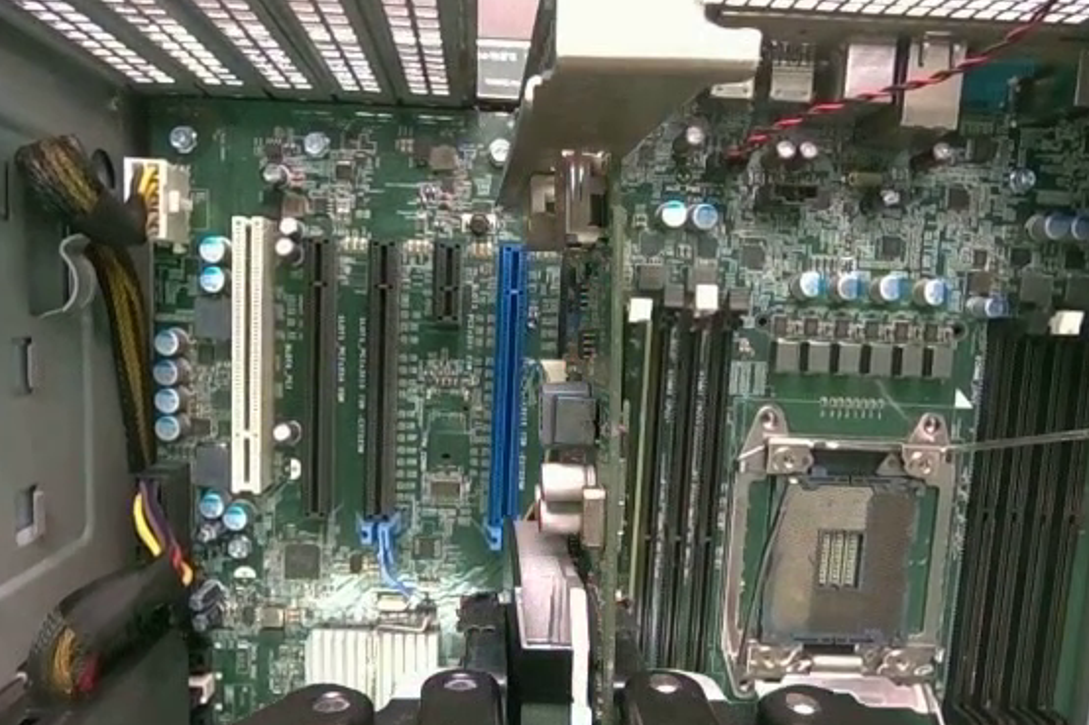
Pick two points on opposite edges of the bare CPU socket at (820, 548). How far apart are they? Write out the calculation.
Actual span ≈ 7.7 cm
Endpoints: (730, 544), (948, 555)
Span in pixels = √((948 - 730)² + (555 - 544)²) = 218 px
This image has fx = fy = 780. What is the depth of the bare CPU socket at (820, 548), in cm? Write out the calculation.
Depth = focal length · actual span / span in pixels = 780 · 7.7 / 218 = 27.6 cm
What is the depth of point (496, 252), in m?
0.250
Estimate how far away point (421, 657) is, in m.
0.259
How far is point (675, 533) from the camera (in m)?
0.259
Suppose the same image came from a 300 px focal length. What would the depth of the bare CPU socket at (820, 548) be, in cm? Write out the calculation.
Depth = focal length · actual span / span in pixels = 300 · 7.7 / 218 = 10.6 cm
